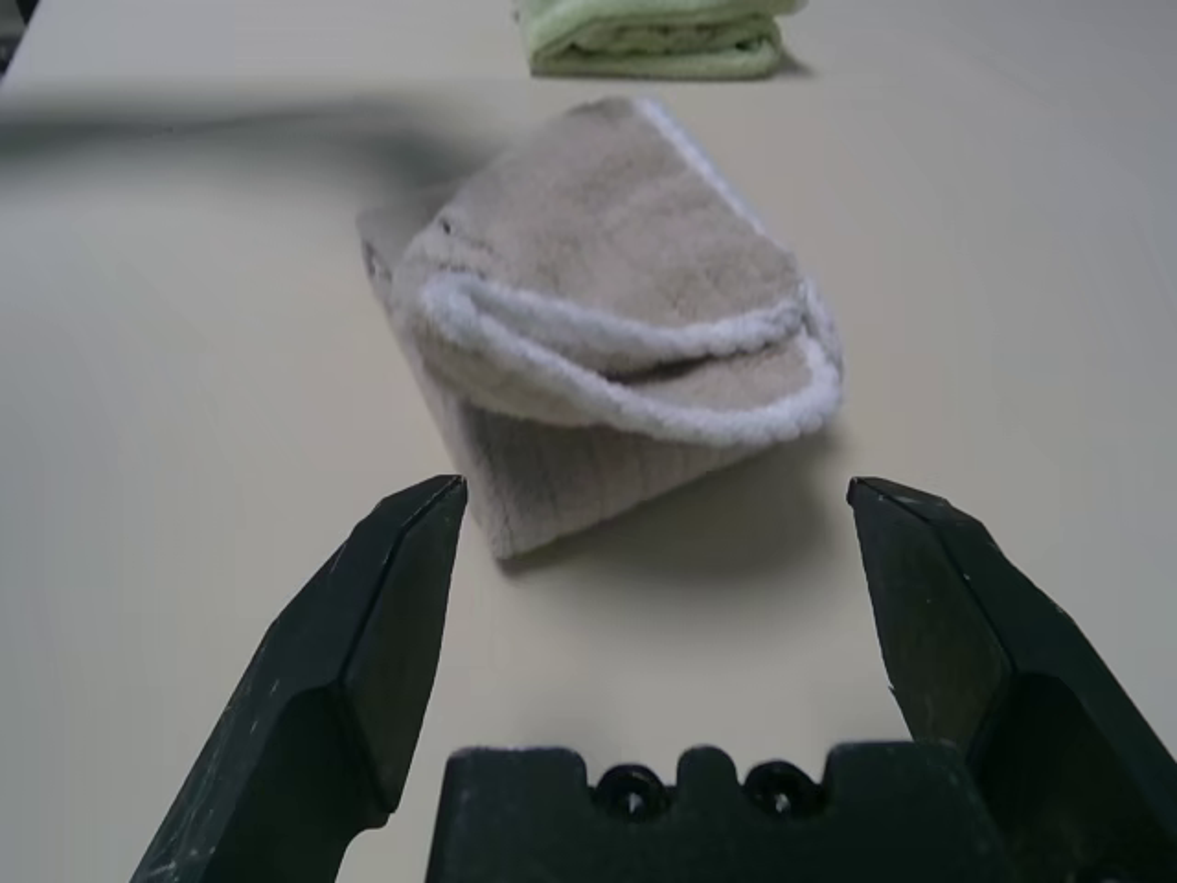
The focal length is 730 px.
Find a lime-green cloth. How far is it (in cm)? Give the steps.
Position in the image: (653, 34)
Edge pixels: (523, 41), (782, 41)
Apparent size = 782 − 523 = 259 px
True size ≈ 15.0 cm
Distance from the camera = focal length × true size ÷ apparent size = 730 × 15.0 ÷ 259 = 42.3 cm
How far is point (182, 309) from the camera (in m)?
0.252
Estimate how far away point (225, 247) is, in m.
0.277
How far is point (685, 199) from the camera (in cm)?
22.8
